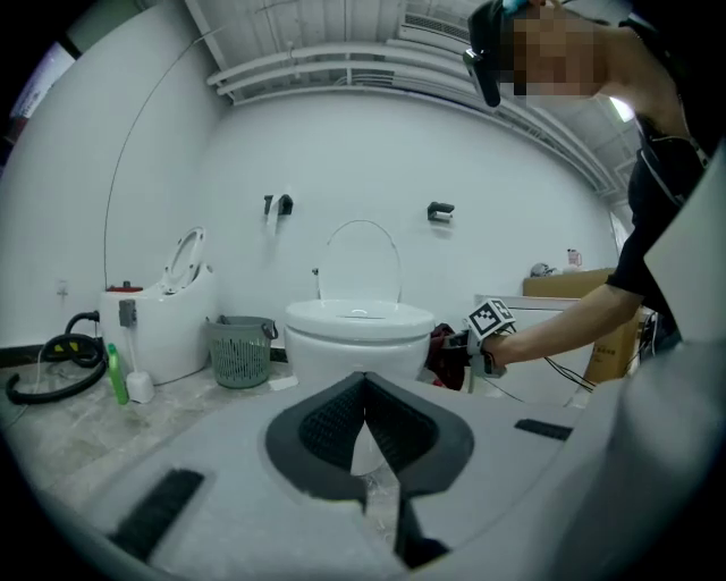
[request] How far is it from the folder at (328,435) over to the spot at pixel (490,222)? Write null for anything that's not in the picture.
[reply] null
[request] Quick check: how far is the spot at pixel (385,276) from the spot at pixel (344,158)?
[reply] 105.4 cm
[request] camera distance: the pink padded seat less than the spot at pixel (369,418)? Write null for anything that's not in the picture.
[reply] null
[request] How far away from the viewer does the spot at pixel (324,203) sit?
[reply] 110.9 cm
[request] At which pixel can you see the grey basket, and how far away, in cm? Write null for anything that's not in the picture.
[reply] (238,350), 64.3 cm
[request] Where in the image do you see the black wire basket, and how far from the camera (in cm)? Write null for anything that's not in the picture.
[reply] null
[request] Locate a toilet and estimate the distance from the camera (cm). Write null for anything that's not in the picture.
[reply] (356,333), 21.2 cm
